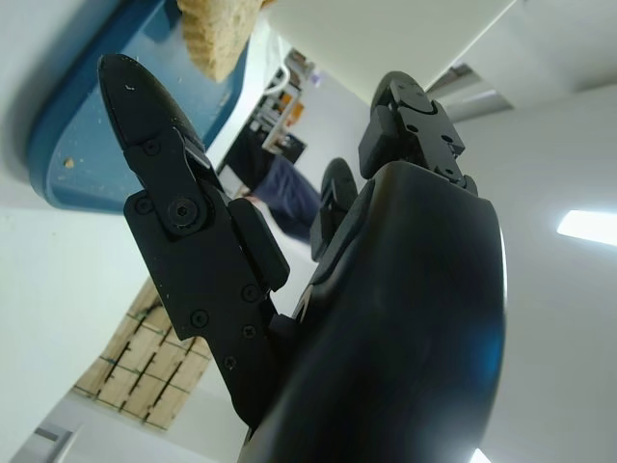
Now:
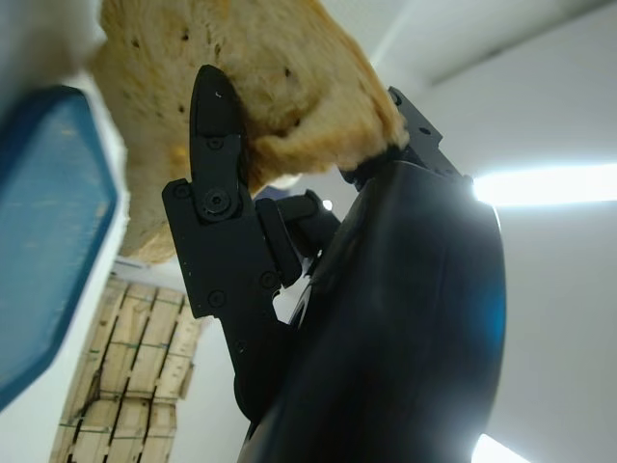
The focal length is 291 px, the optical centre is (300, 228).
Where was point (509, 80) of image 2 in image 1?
out of view
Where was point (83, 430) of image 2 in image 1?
[144, 326]
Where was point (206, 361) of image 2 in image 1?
hidden
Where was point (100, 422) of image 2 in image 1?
[158, 324]
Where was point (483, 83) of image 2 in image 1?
out of view
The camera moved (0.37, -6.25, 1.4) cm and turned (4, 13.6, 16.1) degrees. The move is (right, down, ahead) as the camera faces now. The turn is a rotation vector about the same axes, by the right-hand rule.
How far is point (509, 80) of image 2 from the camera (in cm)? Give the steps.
Match in image 1: out of view, so can't triangulate
Depth by eye ≈ 266.0 cm
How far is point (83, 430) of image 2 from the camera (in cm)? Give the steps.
Match in image 1: (144, 326)
Lens distortion: small
Without the rotation = (144, 326) rotated by (-4, -13.6, -16.1) degrees = (80, 427)
Disparity in x = 80 − 83 = -3 px, too small to triangulate
Depth by eye ≈ 256.0 cm
